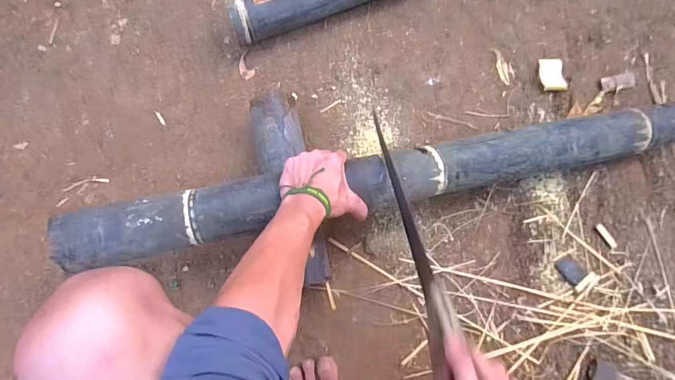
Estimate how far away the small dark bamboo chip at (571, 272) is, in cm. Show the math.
Opposite edges: (560, 258), (581, 281)
Physical span: about 5.3 cm
Span in the image = sqrt((581 - 560)^2 + (281 - 258)^2) = 31 px
Focal length: about 410 px
Distance = focal length * physical span / span in the image = 410 * 5.3 / 31 = 70.1 cm
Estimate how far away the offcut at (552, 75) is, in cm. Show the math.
Opposite edges: (552, 58), (552, 91)
Physical span: about 6.1 cm
Span in the image = 91 - 58 = 33 px
Distance = focal length * physical span / span in the image = 410 * 6.1 / 33 = 75.8 cm
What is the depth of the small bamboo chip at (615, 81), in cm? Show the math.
Opposite edges: (600, 86), (635, 78)
Physical span: about 6.8 cm
Span in the image = sqrt((635 - 600)^2 + (86 - 78)^2) = 36 px
Distance = focal length * physical span / span in the image = 410 * 6.8 / 36 = 77.4 cm
